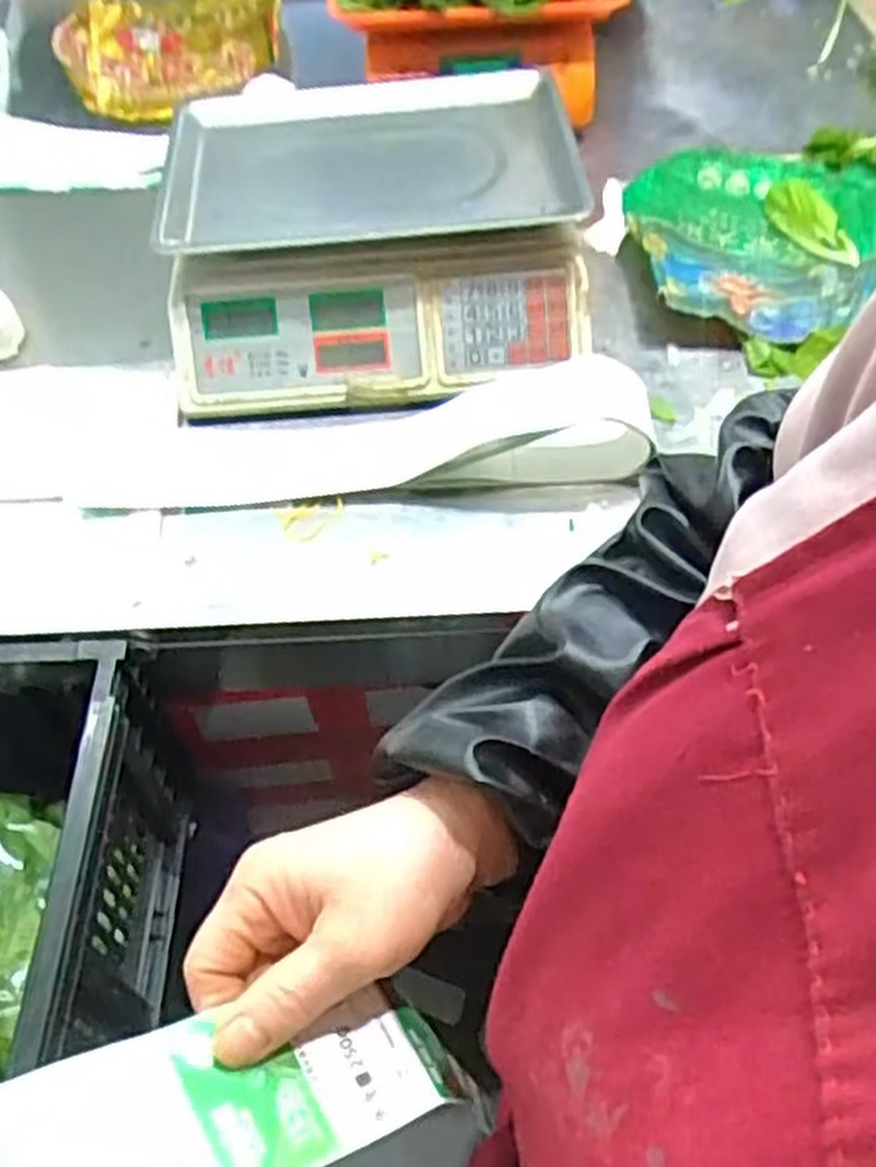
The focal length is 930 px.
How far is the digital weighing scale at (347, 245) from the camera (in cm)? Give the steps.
Edges: (154, 245), (581, 245)
Actual size ≈ 36.4 cm
Apparent size = 581 - 154 = 427 px
Distance = focal length × actual size / apparent size = 930 × 36.4 / 427 = 79.3 cm
